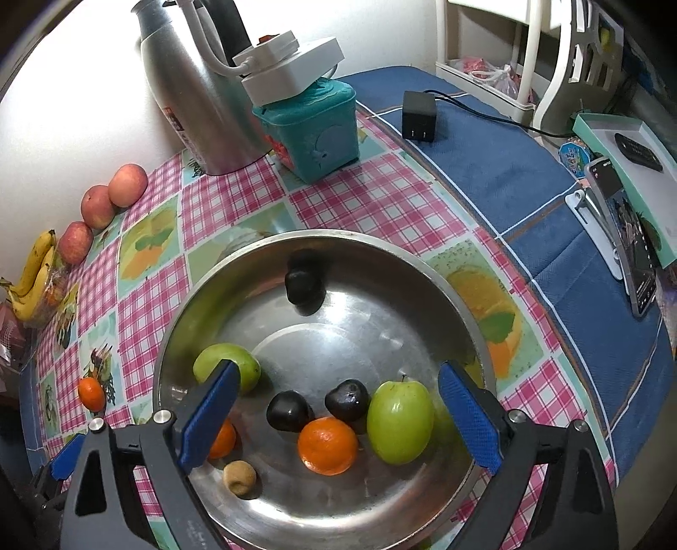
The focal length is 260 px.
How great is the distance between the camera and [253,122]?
0.240m

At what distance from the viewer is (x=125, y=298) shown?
9.13 inches

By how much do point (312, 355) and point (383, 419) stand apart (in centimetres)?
7.2

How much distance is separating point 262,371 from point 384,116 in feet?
1.051

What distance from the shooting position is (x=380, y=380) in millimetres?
164

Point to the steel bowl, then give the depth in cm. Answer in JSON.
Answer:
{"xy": [423, 271], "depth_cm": 15.4}

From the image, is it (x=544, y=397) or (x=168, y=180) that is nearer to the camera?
(x=544, y=397)

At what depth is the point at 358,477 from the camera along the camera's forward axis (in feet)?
0.457

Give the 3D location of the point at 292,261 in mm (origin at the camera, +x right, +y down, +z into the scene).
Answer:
(-33, -22, 188)

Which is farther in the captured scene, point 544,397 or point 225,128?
point 225,128

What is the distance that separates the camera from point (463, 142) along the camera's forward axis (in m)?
0.239

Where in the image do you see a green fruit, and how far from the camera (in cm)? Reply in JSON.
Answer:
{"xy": [400, 421], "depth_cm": 11.9}

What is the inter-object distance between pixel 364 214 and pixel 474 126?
21.3cm

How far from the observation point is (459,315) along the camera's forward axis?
0.140m

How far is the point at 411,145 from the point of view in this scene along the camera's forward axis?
0.805 ft

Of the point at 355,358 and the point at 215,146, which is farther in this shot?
the point at 215,146

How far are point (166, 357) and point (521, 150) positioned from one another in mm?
428

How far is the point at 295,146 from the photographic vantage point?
0.196 m

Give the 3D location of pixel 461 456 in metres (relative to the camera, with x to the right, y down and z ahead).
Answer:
(0.073, 0.097, 0.116)

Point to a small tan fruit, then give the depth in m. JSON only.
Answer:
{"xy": [239, 477], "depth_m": 0.131}
